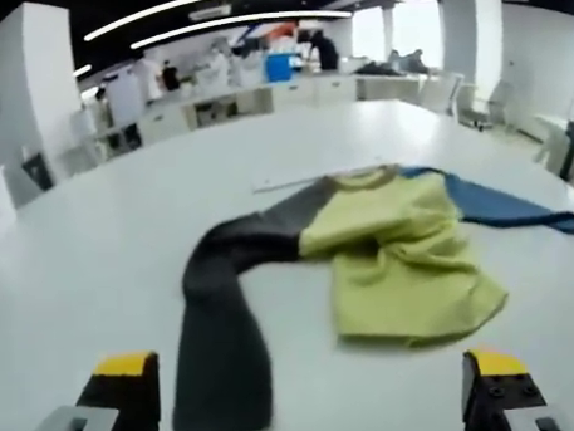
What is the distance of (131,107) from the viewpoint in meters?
1.831

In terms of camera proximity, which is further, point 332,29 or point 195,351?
point 332,29

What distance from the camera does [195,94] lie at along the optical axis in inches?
84.26

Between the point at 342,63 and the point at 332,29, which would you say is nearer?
the point at 342,63

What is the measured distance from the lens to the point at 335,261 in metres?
0.287

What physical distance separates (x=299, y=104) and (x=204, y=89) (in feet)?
2.734

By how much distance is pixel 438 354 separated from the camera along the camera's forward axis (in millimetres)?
180

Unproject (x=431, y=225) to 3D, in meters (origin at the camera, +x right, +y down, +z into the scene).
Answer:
(0.159, 0.008, 0.265)

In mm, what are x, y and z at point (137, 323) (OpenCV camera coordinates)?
(-171, 115, 249)

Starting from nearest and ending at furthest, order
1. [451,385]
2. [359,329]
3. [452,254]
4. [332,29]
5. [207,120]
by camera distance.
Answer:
[451,385] < [359,329] < [452,254] < [207,120] < [332,29]

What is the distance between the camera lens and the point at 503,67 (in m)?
2.842

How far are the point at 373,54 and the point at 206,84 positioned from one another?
180.74 inches

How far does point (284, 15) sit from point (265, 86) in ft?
14.736

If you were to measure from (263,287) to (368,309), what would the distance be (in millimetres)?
113

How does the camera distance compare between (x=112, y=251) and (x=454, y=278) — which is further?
(x=112, y=251)

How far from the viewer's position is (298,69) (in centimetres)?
493.5

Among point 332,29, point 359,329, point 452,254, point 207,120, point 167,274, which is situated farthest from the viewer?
point 332,29

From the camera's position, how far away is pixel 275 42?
202.62 inches

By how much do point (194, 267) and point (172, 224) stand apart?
148mm

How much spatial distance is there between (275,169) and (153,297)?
33.7 centimetres

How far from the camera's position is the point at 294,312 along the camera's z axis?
24.5 cm

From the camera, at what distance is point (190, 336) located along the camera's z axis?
22.9 cm

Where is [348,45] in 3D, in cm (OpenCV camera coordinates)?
(131.2, -396.4, 516.6)
